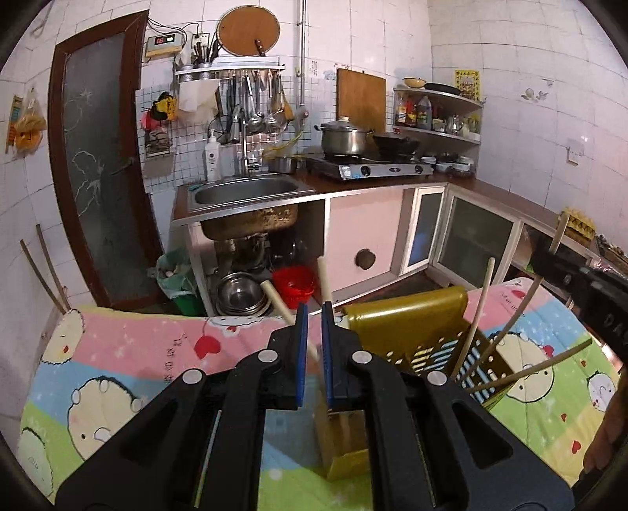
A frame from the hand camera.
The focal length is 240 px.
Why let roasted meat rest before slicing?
Resting helps the meat keep its juices when it is cut.
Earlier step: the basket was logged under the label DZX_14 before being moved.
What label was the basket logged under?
DZX_14
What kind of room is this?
It is a kitchen with white tiled walls.
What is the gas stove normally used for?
It is used for heating and cooking food.
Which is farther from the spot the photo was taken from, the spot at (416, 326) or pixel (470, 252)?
Pixel (470, 252).
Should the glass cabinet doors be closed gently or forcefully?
Gently
